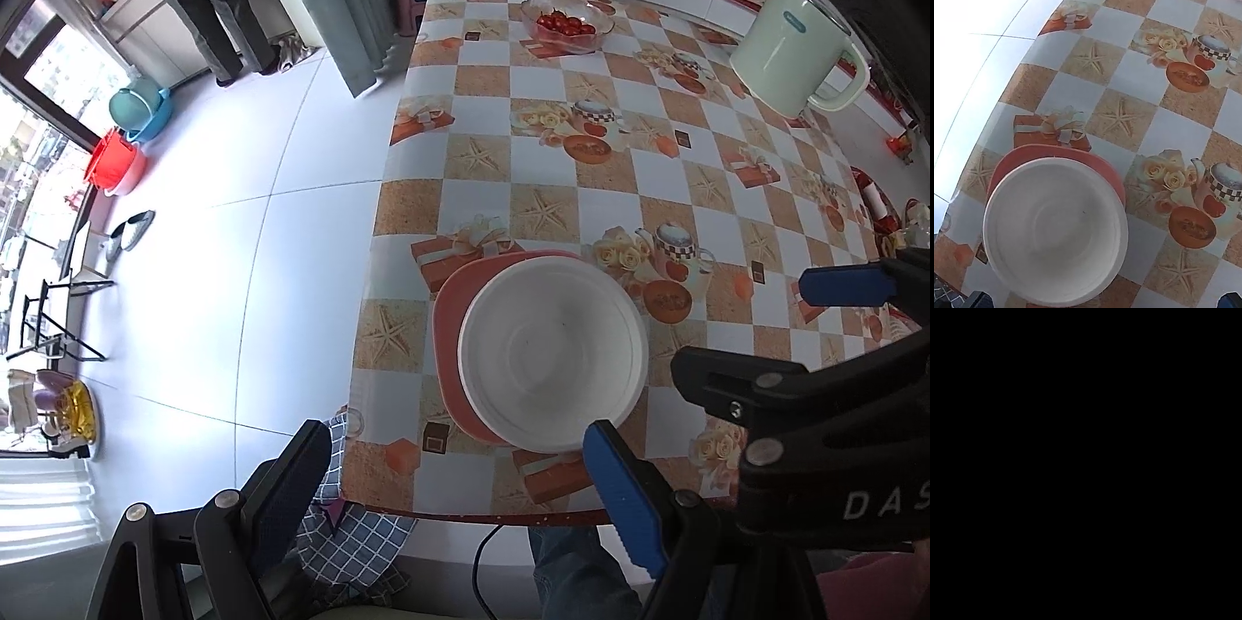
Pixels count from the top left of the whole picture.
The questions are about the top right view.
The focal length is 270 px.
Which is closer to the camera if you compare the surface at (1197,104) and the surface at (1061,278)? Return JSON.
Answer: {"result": "surface at (1061,278)"}
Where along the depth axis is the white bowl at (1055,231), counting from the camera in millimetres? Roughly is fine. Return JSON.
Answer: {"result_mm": 269}
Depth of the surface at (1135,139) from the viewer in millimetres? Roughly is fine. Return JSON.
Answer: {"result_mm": 299}
